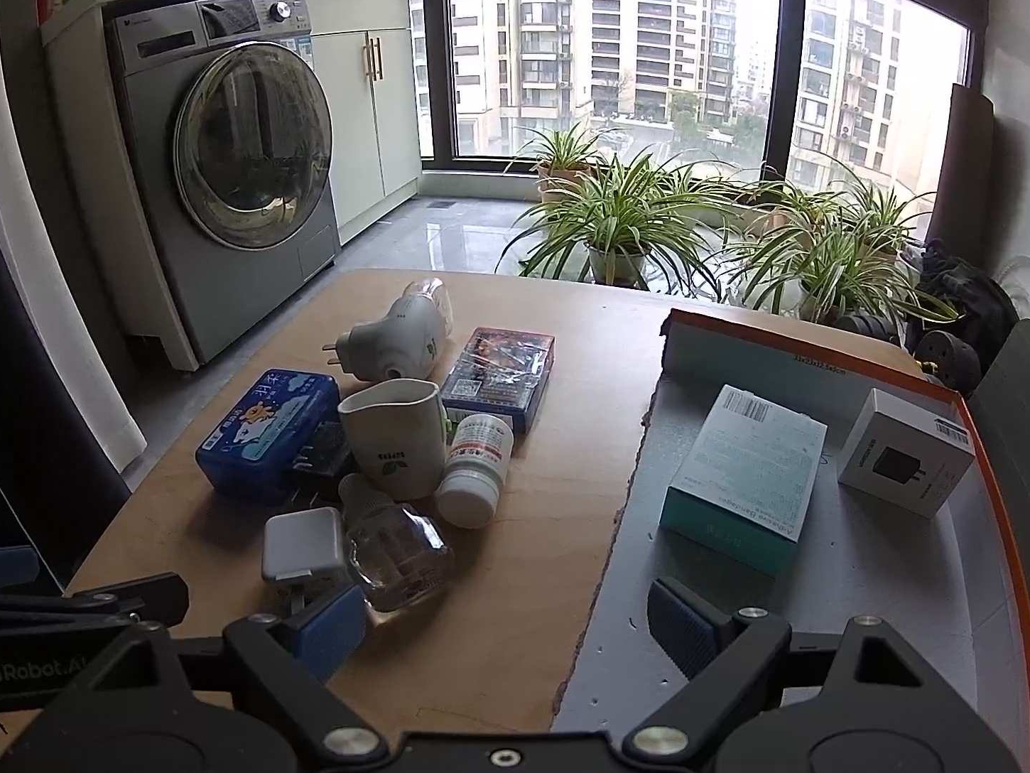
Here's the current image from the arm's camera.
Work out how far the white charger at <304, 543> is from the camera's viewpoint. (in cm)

~23.4 cm.

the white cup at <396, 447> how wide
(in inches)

~2.0 in.

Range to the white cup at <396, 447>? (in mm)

~258 mm.

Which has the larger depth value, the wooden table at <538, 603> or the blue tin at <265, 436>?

The blue tin.

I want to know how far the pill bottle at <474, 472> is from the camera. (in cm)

~26.3 cm.

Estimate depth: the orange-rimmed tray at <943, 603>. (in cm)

~21.4 cm.

